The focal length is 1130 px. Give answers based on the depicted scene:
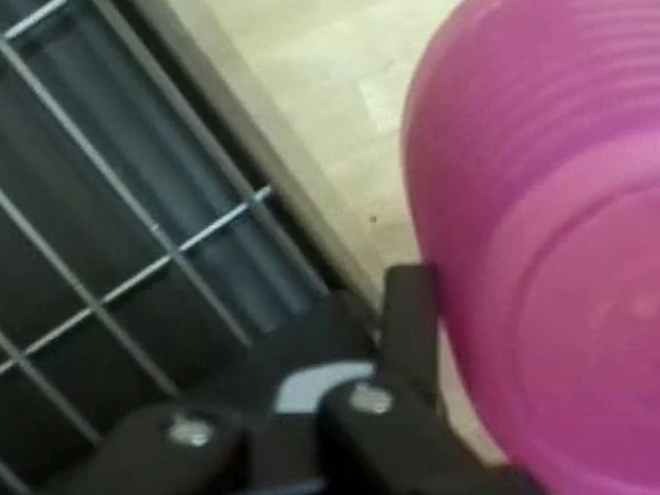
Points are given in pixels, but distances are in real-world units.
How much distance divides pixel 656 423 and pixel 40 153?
26.2 cm

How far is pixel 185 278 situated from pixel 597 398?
0.26 m

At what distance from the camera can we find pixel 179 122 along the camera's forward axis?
0.36 metres

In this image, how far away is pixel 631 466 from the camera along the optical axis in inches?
5.82

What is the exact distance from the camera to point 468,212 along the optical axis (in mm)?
149

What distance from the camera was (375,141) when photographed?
424 millimetres

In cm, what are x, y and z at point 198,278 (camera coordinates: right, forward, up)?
(-4.3, 38.6, -1.0)

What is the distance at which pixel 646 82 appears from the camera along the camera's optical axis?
0.14 meters

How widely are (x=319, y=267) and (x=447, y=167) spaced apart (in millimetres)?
232

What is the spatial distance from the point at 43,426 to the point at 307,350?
0.10 metres

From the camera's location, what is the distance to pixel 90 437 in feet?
1.32

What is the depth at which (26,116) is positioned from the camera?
14.19 inches

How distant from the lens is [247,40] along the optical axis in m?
0.40

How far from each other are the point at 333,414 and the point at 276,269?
267 millimetres

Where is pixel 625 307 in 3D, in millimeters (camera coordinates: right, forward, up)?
(37, 139, -8)

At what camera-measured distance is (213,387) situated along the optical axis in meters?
0.40

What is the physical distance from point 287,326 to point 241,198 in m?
0.05

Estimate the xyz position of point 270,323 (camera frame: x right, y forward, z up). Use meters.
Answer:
(-0.020, 0.396, -0.026)
